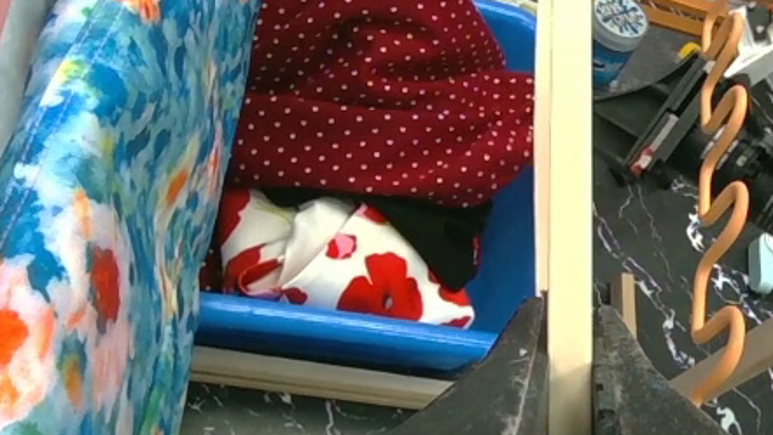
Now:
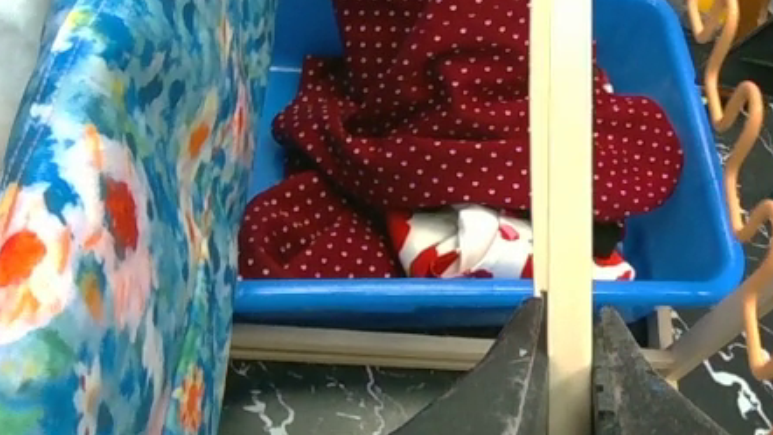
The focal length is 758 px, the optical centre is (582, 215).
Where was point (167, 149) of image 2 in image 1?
[146, 201]
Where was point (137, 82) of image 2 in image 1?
[126, 137]
